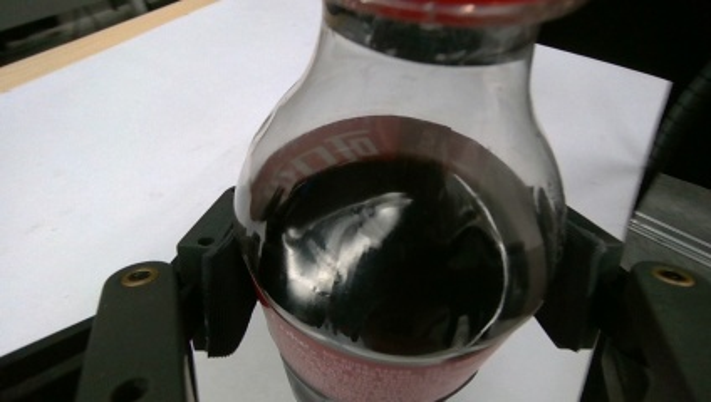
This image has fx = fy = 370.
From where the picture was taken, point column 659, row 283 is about 66 mm away.
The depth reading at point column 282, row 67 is 364 mm.
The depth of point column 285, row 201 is 71 mm.
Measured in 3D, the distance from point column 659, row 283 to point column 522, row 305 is 24 mm.
